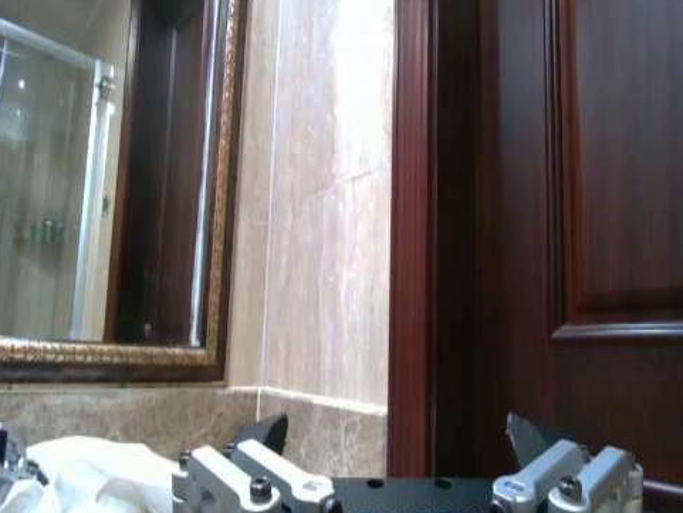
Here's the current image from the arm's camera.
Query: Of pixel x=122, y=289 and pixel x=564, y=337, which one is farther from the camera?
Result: pixel x=122, y=289
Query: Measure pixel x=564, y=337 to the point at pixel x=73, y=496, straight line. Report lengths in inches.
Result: 23.1 inches
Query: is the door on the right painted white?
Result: No, it's dark reddish-brown wood.
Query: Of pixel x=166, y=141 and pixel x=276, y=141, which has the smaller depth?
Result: pixel x=276, y=141
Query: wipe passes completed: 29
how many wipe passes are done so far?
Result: 29 wipe passes are done.
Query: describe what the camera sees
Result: A bathroom corner with a framed mirror on a beige tiled wall, a dark reddish-brown wood door on the right, crumpled white material at lower left and gripper parts along the bottom.
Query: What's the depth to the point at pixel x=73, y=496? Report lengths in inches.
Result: 20.4 inches
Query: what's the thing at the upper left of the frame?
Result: It's a mirror with an ornate frame.
